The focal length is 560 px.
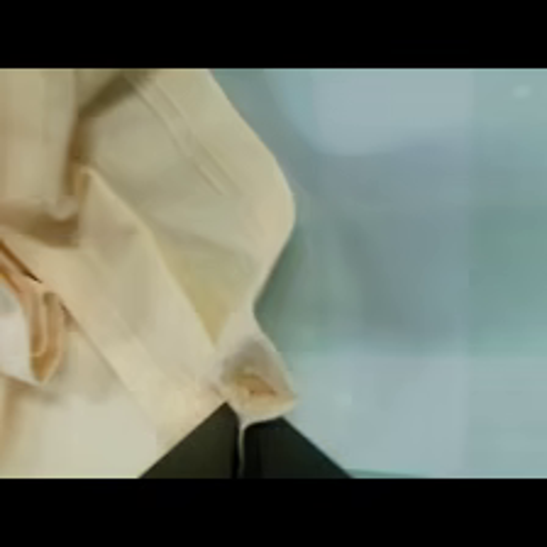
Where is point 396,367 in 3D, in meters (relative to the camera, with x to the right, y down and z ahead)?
(0.047, 0.019, 0.164)

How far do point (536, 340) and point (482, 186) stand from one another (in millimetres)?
43

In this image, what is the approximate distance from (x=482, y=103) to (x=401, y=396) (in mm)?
83

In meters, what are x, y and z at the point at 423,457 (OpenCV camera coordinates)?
(0.056, 0.047, 0.170)

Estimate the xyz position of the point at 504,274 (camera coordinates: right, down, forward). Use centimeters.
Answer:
(6.9, -0.8, 14.4)

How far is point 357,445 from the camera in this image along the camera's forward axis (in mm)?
177

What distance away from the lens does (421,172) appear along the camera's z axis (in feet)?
0.469

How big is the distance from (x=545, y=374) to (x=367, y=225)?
0.201ft

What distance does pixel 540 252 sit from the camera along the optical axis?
139 mm

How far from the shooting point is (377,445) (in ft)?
0.572

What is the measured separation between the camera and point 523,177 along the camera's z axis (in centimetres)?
13.4

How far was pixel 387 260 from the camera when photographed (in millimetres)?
154

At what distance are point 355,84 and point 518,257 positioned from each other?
60 millimetres

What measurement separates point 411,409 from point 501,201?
0.065 m

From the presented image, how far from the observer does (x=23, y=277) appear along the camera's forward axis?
0.652 feet

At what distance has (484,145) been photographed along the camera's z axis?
0.444 ft

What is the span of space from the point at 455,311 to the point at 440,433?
3.9 centimetres

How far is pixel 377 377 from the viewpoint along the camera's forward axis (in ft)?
0.549
